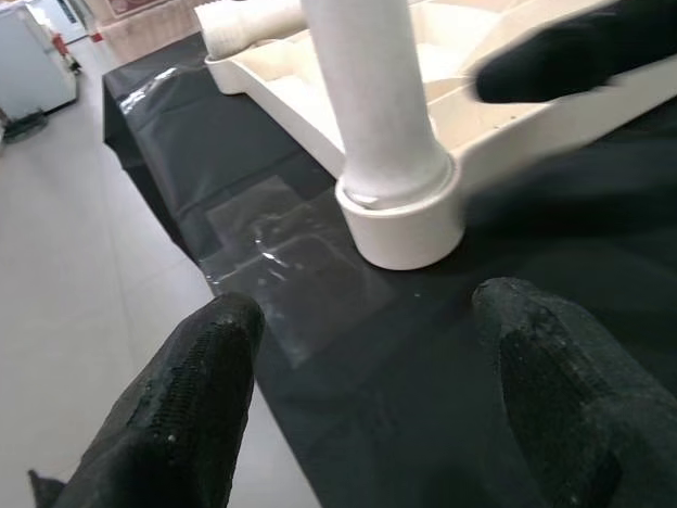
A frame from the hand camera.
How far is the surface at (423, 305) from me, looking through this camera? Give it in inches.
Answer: The depth is 7.8 in.
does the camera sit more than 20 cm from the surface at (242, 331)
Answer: No
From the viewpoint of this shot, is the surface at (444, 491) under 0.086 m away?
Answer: No
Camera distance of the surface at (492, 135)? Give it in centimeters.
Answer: It's 20.6 cm away.
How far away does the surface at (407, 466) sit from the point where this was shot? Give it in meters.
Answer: 0.151 m.
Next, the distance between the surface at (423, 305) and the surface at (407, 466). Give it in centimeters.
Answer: Approximately 7.0 cm.
